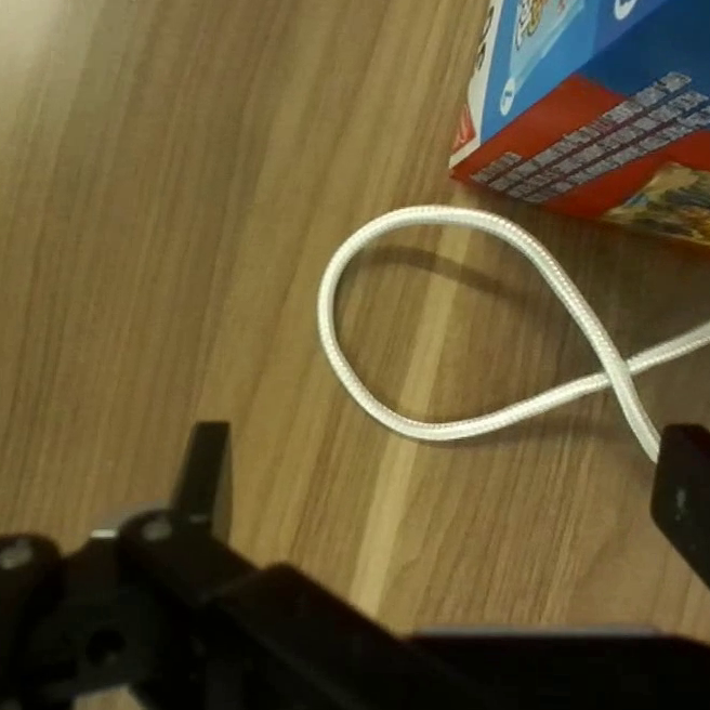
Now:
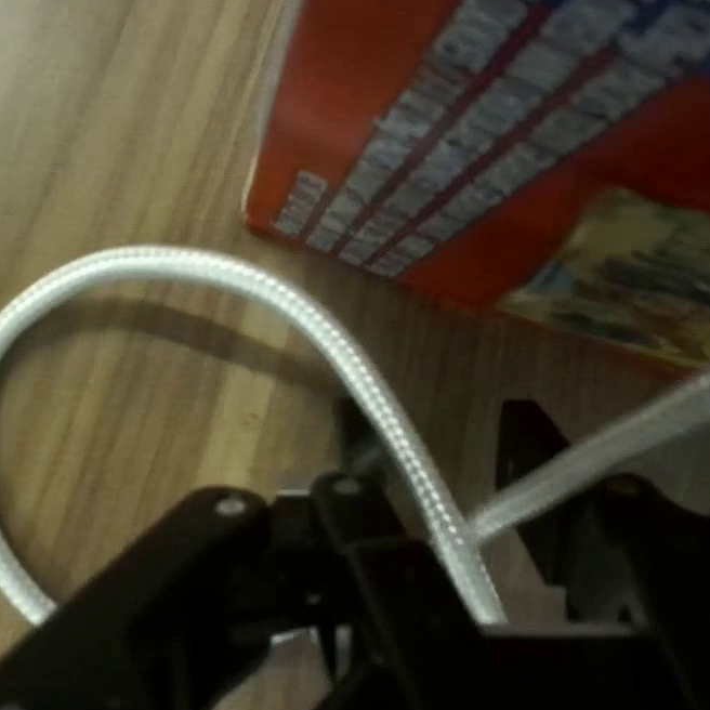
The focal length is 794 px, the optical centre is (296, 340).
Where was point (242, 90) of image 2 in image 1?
[443, 80]
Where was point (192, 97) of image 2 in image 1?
[414, 86]
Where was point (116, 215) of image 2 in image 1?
[375, 156]
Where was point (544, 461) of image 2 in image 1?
on the gripper
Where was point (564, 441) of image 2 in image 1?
on the gripper
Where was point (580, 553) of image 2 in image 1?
on the gripper
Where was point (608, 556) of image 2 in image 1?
on the gripper
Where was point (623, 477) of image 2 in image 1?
on the gripper
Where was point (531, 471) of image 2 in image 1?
on the gripper
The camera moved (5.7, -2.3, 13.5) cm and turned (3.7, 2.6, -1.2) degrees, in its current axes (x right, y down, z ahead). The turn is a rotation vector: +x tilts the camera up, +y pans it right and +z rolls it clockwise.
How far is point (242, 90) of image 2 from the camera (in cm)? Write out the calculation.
Same point in image 1: (443, 80)
Lens distortion: small
Without the rotation = (443, 80) rotated by (-3.7, -2.6, 1.2) degrees = (408, 140)
Parallax in x = 408 - 242 = 166 px
Pixels from centre = 408 - 296 = 112 px
Depth = (focal length × move right - pixels from centre × move ahead) / parallax = (794 × 5.7 - 112 × 13.5) / 166 = (4525.8 - 1512) / 166 = 3013.8 / 166 = 18.2 cm
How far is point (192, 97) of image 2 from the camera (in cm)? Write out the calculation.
Same point in image 1: (414, 86)
Lens distortion: small
Without the rotation = (414, 86) rotated by (-3.7, -2.6, 1.2) degrees = (380, 145)
Parallax in x = 380 - 192 = 188 px
Pixels from centre = 380 - 296 = 84 px
Depth = (focal length × move right - pixels from centre × move ahead) / parallax = (794 × 5.7 - 84 × 13.5) / 188 = (4525.8 - 1134) / 188 = 3391.8 / 188 = 18.0 cm
